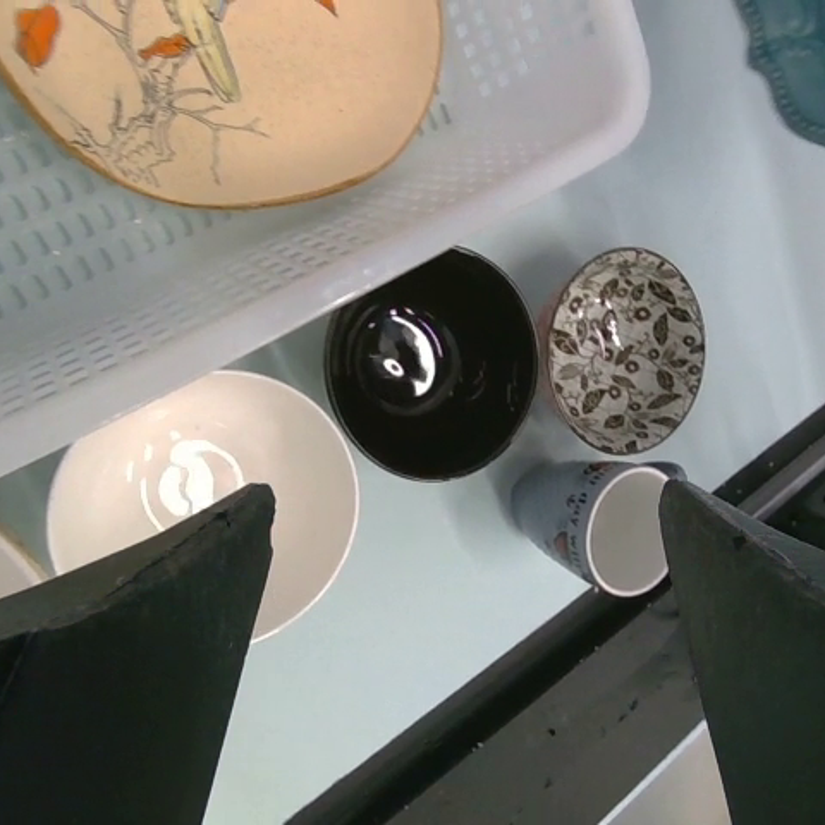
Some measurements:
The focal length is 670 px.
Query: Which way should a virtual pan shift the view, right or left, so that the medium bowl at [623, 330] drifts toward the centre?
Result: Right.
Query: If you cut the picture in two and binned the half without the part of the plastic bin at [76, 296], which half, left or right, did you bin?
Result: Right.
